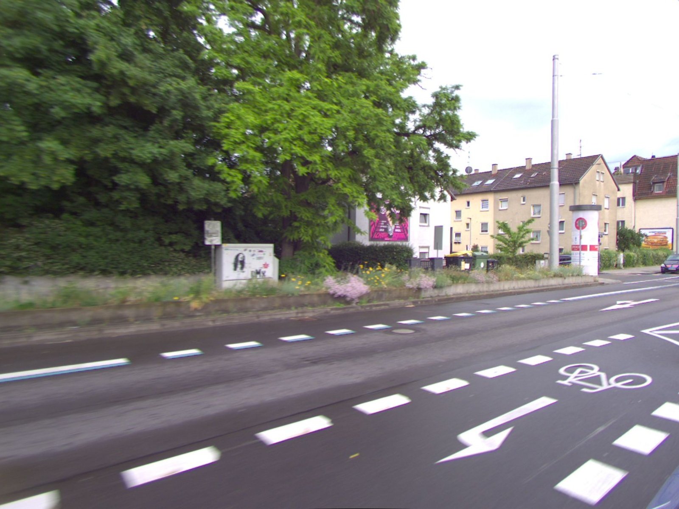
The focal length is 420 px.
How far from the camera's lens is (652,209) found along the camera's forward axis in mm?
53091

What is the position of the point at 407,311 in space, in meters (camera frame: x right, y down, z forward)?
(1.78, 1.44, 10.95)

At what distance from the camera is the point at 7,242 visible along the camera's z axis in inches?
420

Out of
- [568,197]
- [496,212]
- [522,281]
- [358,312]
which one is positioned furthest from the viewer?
[496,212]

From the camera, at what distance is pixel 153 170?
11.3m

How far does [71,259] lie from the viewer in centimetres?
1167

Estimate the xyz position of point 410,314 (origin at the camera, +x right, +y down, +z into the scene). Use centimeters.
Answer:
(182, 146, 1066)

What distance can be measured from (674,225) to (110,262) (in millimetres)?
62412

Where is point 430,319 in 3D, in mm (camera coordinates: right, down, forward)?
(2122, 1443, 9658)

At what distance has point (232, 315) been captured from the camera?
365 inches

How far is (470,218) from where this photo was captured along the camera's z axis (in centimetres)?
5093

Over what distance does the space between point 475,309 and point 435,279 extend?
2570 mm

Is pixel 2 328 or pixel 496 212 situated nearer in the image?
pixel 2 328

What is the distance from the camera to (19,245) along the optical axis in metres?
10.8

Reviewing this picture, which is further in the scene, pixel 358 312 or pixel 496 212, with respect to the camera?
pixel 496 212

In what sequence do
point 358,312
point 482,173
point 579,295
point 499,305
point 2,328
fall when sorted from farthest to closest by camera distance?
point 482,173
point 579,295
point 499,305
point 358,312
point 2,328

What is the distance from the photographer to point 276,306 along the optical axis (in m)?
10.3

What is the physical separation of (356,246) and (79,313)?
15.1m

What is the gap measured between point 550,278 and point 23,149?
19.0m

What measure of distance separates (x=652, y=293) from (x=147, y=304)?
1738cm

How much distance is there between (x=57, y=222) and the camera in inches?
445

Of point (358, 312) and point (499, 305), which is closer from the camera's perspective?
point (358, 312)

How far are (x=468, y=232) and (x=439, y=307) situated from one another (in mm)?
41839
